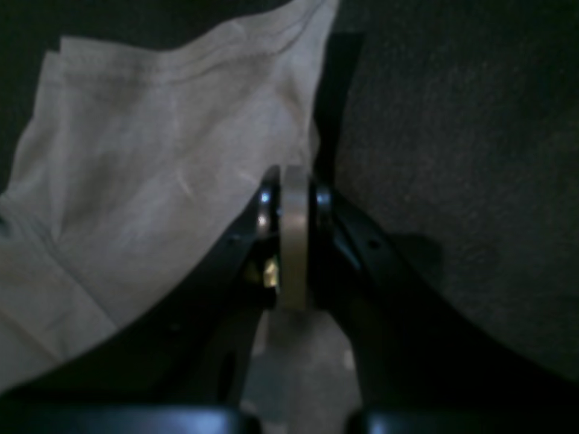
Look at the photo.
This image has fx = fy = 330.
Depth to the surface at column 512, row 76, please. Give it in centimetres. About 12.5 cm from the camera.
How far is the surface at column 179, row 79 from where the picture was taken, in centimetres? The depth is 14.5 cm.
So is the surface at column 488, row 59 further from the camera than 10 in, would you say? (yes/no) no
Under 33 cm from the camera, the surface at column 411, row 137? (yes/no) yes
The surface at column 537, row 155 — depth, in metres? It's 0.124 m away.
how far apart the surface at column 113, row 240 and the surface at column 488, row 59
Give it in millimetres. The distance is about 178 mm.
